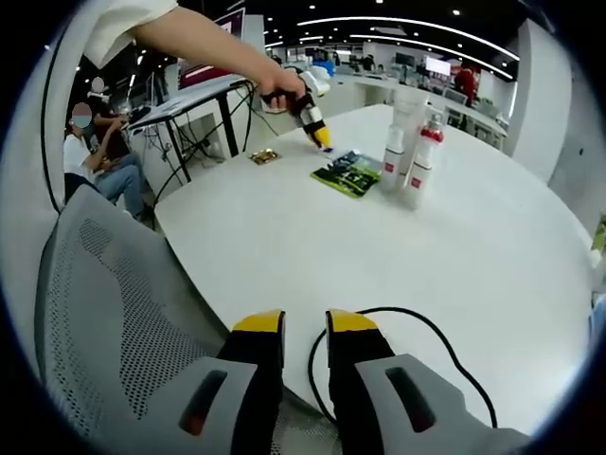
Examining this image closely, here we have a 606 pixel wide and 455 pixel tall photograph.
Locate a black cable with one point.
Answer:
[387,309]

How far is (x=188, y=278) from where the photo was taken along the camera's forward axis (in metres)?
0.235

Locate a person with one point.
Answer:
(80,154)

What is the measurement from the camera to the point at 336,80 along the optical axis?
2153mm

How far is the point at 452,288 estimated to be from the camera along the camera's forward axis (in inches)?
7.66

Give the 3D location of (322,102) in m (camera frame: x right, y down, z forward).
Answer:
(0.251, -1.743, 2.502)

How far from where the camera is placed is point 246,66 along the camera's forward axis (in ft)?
0.892

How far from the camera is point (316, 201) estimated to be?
32.0 centimetres

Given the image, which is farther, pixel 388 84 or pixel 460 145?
pixel 388 84

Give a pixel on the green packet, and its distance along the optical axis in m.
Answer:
(349, 173), 0.371 m

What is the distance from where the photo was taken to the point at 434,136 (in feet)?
0.747

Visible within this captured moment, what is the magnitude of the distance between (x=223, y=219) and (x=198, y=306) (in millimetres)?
144

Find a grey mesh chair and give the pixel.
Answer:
(113, 313)

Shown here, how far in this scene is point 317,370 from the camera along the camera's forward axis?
0.495 feet

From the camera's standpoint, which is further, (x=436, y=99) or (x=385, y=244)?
(x=436, y=99)

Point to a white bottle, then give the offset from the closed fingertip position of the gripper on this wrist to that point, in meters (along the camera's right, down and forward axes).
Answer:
[393,160], offset (0.128, -0.156, 0.156)

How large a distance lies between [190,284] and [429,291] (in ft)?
1.003

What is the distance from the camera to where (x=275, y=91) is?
347 millimetres

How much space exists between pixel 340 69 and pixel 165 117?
4598mm

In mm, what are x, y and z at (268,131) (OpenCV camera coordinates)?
(-510, -1298, 2563)

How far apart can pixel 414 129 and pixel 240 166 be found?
0.360 metres

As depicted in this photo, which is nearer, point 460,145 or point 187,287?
point 187,287

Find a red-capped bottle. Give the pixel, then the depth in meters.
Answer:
[420, 166], 0.248 meters
